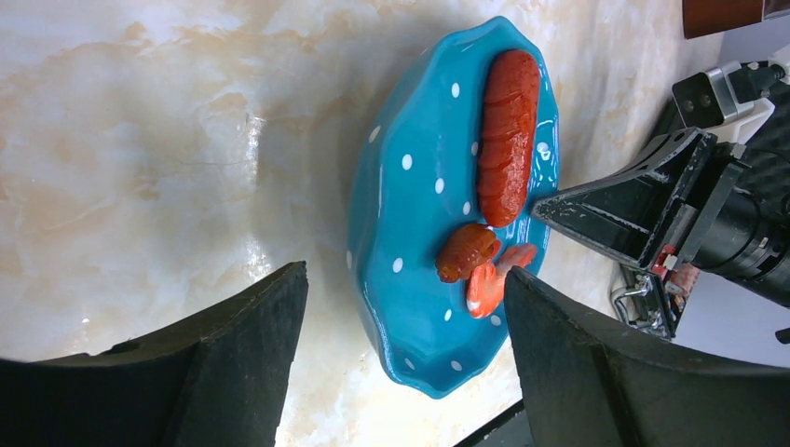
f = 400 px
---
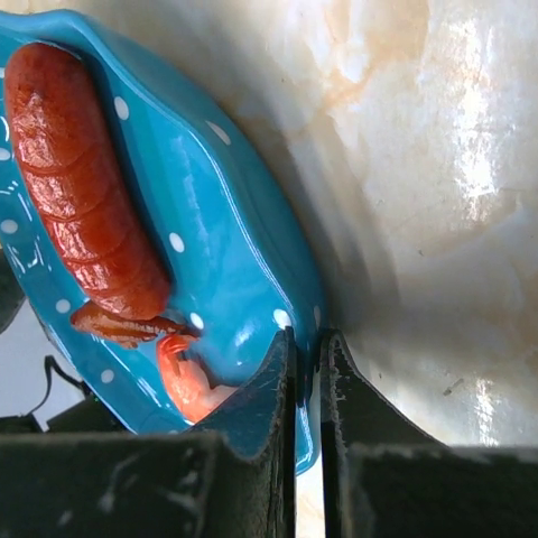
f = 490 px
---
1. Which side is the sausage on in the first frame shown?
Right.
